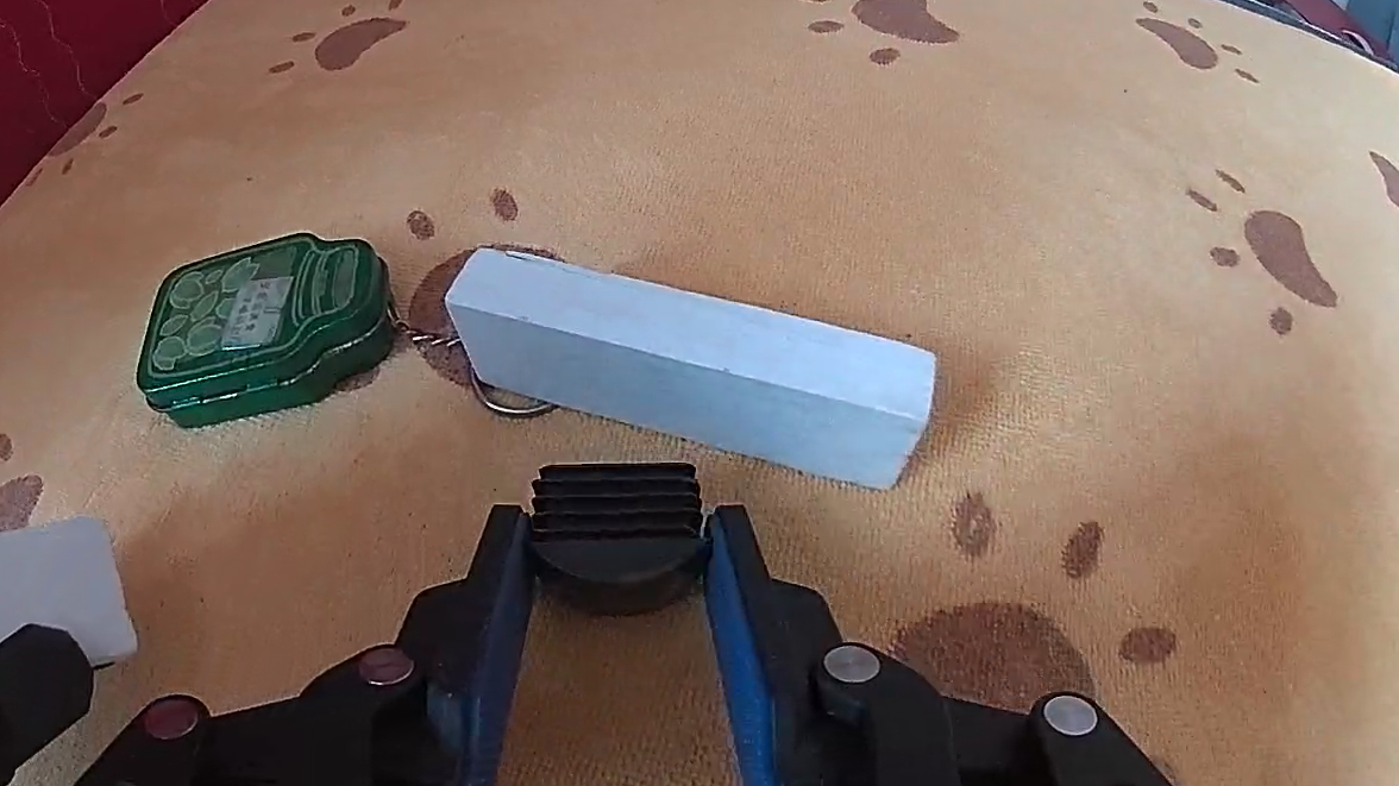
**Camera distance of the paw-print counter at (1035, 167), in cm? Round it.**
19 cm.

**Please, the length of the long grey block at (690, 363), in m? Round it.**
0.09 m.

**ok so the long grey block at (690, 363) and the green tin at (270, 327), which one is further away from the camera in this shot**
The green tin.

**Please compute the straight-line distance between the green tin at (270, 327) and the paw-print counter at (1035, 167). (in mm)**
212 mm.

